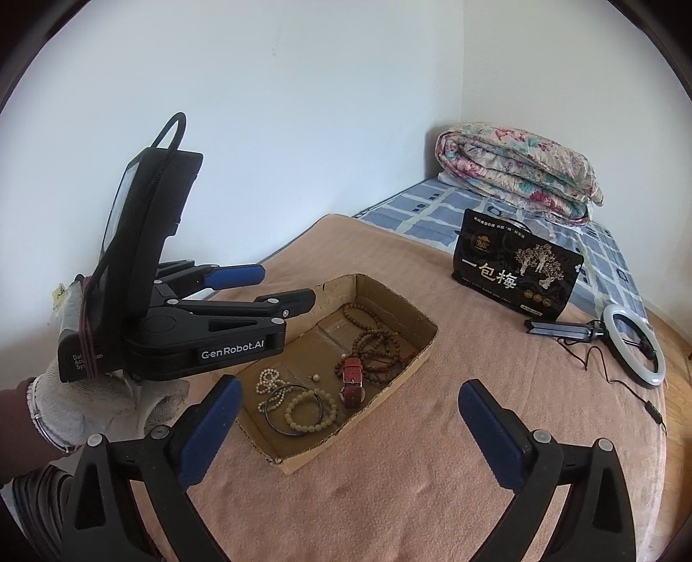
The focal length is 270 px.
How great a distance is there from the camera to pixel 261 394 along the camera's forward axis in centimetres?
31.7

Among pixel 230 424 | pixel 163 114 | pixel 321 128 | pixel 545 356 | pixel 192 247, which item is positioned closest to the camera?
pixel 230 424

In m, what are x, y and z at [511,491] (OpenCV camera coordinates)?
(0.193, 0.226, 0.209)

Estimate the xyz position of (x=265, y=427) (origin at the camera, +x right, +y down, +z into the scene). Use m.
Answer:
(-0.100, 0.153, 0.284)

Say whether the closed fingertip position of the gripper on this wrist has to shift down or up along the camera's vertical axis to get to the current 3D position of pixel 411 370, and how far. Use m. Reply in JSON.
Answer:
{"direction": "down", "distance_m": 0.048}

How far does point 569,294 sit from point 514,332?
0.416 ft

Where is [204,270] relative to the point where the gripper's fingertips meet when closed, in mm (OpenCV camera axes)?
(-116, -60, 60)

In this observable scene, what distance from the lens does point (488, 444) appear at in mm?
79

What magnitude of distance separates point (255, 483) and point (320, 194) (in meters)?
0.610

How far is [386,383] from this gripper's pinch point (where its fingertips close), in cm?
21.7

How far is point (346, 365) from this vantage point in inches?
11.56

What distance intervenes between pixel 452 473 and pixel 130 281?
1.096 ft

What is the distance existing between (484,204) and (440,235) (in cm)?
39.1

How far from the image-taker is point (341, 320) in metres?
0.414

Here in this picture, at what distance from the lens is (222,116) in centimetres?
33.2

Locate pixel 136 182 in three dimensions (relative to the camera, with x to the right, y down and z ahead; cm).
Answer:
(-8.6, -4.8, 7.5)

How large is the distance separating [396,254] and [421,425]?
1.211ft

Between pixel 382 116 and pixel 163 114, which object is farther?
pixel 382 116

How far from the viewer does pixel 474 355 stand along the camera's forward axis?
1.204ft

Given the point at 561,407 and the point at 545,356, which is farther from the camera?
the point at 545,356

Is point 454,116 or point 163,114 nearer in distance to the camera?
point 163,114

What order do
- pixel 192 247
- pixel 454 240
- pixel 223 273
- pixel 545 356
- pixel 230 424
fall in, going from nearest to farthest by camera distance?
pixel 230 424 < pixel 223 273 < pixel 545 356 < pixel 192 247 < pixel 454 240

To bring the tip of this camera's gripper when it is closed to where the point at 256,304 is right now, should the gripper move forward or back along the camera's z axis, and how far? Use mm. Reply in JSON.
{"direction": "forward", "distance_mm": 20}

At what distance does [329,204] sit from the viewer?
66.5 centimetres

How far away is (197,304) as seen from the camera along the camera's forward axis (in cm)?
12.5

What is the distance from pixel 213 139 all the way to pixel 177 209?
0.374m

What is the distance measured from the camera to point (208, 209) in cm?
40.5
